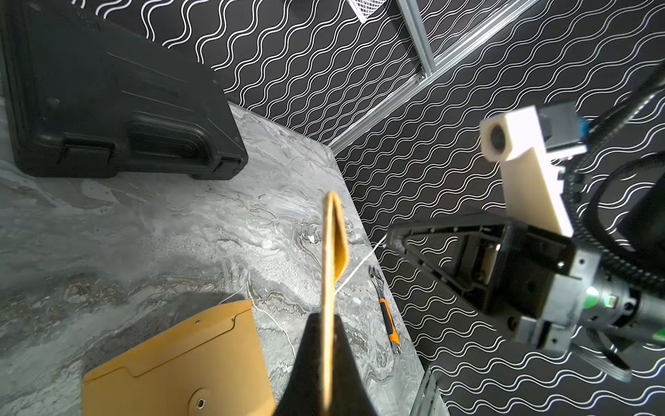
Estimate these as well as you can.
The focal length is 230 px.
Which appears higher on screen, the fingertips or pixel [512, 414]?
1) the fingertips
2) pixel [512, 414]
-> 1
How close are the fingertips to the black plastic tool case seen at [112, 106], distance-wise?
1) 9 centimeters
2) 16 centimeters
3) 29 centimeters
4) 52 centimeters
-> 3
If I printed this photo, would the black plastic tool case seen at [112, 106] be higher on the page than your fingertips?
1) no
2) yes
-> 2
